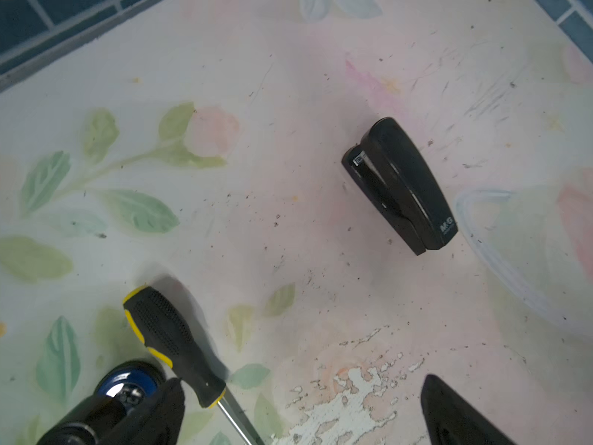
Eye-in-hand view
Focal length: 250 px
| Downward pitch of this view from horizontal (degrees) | 73 |
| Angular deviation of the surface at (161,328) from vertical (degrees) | 73 |
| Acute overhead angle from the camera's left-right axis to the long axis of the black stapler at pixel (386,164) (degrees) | 49 |
